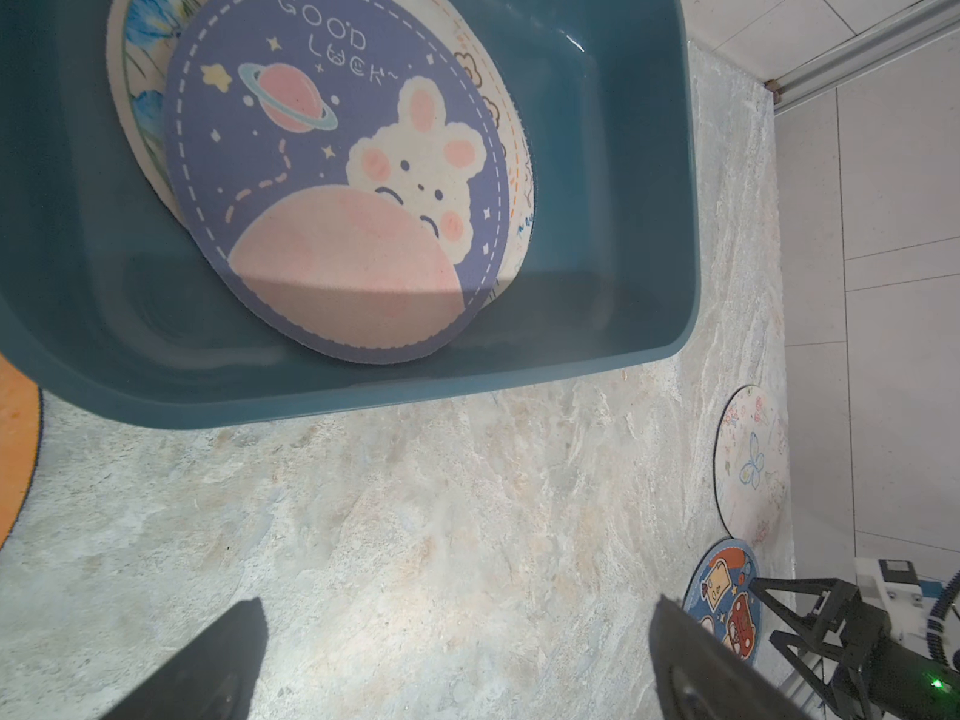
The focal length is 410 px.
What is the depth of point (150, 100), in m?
0.17
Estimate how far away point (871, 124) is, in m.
0.48
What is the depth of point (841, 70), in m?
0.49
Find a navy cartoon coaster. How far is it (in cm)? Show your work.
Position in the image: (339, 170)
Endpoints: (171, 181), (506, 181)
Size in pixels = 506 - 171 = 335 px
Actual size: about 17.3 cm
Distance from the camera = focal length * actual size / size in pixels = 410 * 17.3 / 335 = 21.2 cm
